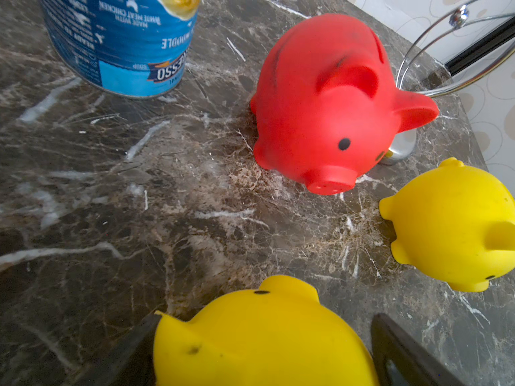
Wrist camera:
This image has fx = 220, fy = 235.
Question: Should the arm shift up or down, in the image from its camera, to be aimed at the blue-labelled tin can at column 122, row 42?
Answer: Up

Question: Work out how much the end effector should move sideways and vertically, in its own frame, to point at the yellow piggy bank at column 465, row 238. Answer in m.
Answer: Right 0.175m, then down 0.029m

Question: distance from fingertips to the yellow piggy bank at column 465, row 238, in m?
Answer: 0.203m

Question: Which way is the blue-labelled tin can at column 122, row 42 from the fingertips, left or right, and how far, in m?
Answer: Left 0.077m

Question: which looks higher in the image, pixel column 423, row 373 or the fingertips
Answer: The fingertips

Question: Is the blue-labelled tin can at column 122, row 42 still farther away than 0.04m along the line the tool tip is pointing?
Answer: Yes

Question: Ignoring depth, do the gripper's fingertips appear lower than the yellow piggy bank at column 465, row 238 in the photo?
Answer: Yes

